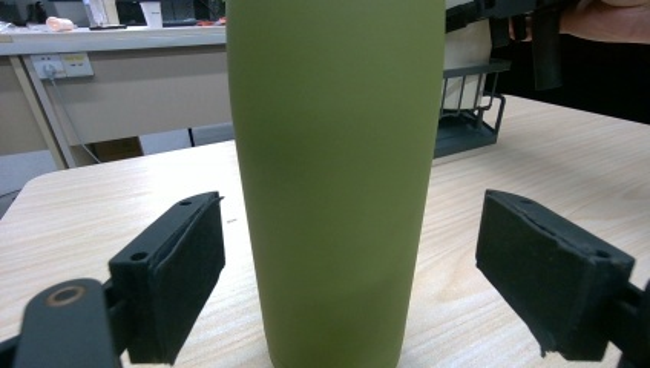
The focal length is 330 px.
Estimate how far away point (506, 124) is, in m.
0.54
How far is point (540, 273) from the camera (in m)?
0.07
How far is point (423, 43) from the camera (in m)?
0.09
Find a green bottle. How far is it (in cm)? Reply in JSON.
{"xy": [338, 177], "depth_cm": 9.4}
